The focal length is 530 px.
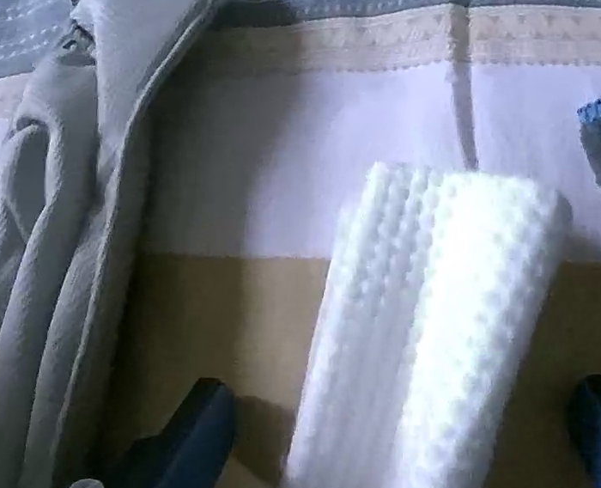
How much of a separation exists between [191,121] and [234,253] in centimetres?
4.3

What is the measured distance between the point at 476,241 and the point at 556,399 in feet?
0.125

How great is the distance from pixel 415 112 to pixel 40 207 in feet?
0.326

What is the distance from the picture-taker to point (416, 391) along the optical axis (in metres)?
0.090

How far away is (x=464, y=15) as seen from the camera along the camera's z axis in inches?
5.04

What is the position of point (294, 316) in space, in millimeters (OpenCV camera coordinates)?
(-2, 16, 120)

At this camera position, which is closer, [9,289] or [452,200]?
[452,200]

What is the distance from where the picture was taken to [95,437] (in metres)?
0.124

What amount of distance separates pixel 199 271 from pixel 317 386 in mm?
48

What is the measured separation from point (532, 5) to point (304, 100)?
0.066 meters

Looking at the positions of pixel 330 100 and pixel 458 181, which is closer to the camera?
pixel 458 181

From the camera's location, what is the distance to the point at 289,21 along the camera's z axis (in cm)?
14.6

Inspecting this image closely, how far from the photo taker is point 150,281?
0.135 m

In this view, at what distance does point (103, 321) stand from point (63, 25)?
13.0 centimetres

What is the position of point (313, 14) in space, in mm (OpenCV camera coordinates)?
(2, -66, 144)

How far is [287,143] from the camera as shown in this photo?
13.4 cm

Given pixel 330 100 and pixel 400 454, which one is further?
pixel 330 100

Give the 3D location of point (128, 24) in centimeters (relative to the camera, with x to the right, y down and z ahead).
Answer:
(-5.0, -5.9, 13.4)

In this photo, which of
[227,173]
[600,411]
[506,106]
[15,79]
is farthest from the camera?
[15,79]

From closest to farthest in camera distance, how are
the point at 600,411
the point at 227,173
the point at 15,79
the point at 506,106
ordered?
the point at 600,411 < the point at 506,106 < the point at 227,173 < the point at 15,79

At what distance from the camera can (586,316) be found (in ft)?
0.321

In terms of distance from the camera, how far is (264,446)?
11.4 cm

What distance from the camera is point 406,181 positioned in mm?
106
